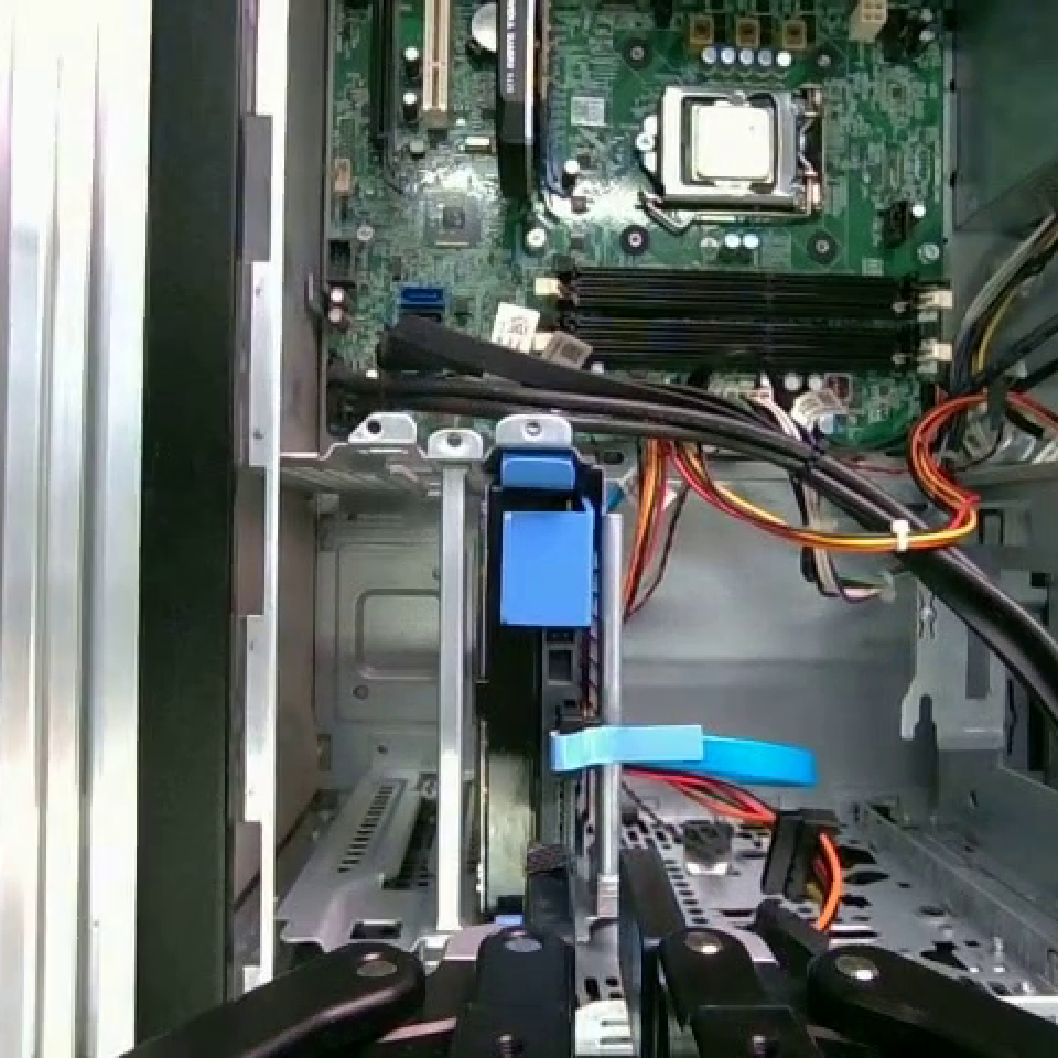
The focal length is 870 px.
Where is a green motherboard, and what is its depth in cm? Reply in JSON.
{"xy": [422, 214], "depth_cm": 34.3}
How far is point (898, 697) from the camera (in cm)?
36.6
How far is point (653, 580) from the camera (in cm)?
36.1
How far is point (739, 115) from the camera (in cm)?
34.4
